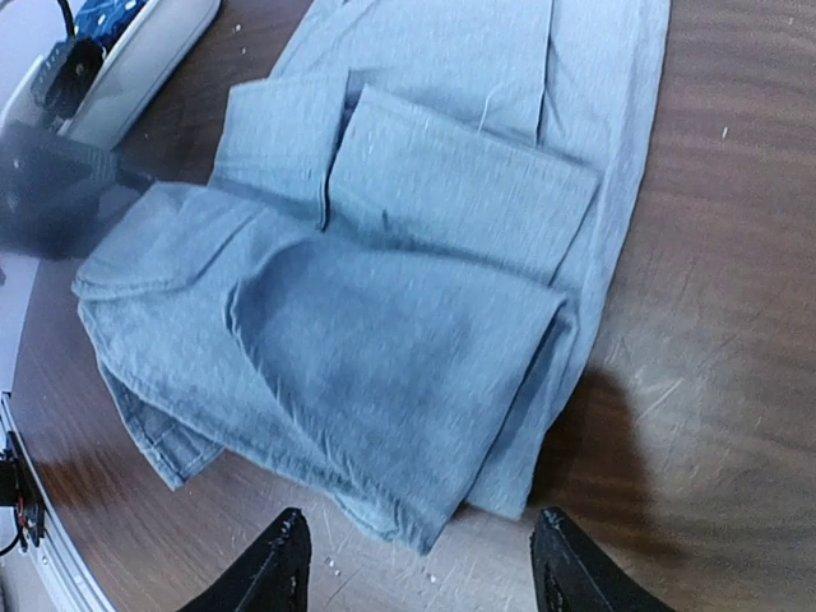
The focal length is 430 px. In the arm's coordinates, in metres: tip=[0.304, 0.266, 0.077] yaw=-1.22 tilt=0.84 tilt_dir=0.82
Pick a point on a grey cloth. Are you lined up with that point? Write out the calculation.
Grey cloth: at (364, 313)
Spot straight below the gripper: (486, 505)
Gap right in the picture: about -0.026 m
Gap up in the picture: about 0.063 m
Picture right, in the arm's axes = (cos(yaw), sin(yaw)) = (cos(-1.22), sin(-1.22)) = (0.344, -0.939)
Picture up, in the arm's axes = (-sin(yaw), cos(yaw)) = (0.939, 0.344)
Move = gap right * picture right + gap up * picture up = -0.026 * (0.344, -0.939) + 0.063 * (0.939, 0.344) = (0.050, 0.046) m
Goal = tip + move = (0.304, 0.266) + (0.050, 0.046) = (0.354, 0.312) m
Distance to move = sqrt(0.050^2 + 0.046^2) = 0.068 m
Lined up (within 0.02 m)? 0.068 >= 0.02, so no
